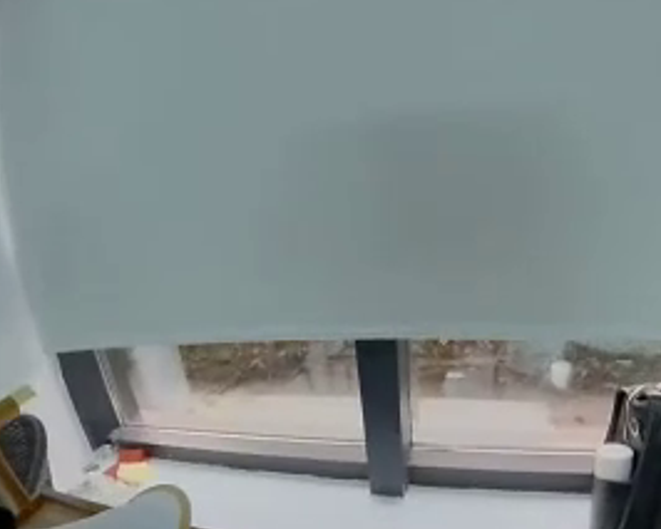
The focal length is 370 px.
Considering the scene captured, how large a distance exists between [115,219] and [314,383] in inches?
24.25

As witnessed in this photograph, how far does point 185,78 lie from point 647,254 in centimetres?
78.5

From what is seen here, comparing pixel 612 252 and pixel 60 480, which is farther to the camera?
pixel 60 480

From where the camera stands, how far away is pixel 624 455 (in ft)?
1.451

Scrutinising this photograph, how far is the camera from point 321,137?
597 mm

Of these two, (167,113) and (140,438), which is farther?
(140,438)

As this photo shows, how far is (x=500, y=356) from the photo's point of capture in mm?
858

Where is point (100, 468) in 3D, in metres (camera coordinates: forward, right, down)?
(0.902, -0.697, 0.540)

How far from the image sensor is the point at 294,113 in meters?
0.606

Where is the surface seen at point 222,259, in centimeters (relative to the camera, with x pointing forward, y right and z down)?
(67.7, -19.0, -1.4)

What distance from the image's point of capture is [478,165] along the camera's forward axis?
0.528 meters

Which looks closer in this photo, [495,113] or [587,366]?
[495,113]

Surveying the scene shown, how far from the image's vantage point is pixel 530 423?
79.3 cm

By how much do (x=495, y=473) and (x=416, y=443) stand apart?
0.197 meters

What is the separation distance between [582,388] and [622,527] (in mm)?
432

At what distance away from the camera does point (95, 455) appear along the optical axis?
0.952m

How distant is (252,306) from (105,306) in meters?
0.387

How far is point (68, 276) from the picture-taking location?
828 millimetres

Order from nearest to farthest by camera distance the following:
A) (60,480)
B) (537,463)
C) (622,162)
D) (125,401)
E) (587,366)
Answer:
(622,162)
(537,463)
(587,366)
(60,480)
(125,401)

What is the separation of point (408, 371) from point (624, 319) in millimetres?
388

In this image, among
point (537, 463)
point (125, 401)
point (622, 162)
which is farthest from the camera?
point (125, 401)

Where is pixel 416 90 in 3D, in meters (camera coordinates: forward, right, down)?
(0.545, 0.116, -0.253)

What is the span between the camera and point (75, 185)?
782 mm
